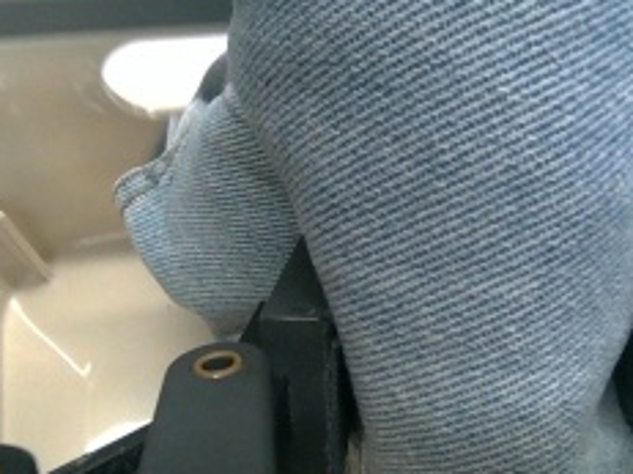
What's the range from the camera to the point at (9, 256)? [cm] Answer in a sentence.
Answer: In camera coordinates, the point at (9, 256) has a depth of 18.6 cm.
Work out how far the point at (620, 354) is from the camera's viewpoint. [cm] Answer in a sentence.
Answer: The camera is separated from the point at (620, 354) by 8.3 cm.
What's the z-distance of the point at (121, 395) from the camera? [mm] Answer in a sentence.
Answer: The point at (121, 395) is at a depth of 185 mm.
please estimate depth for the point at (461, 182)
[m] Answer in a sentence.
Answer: From the viewpoint of this photo, the point at (461, 182) is 0.066 m away.
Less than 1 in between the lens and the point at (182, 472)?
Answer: no
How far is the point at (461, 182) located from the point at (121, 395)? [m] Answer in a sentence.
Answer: Measured point to point, the point at (461, 182) and the point at (121, 395) are 0.149 m apart.
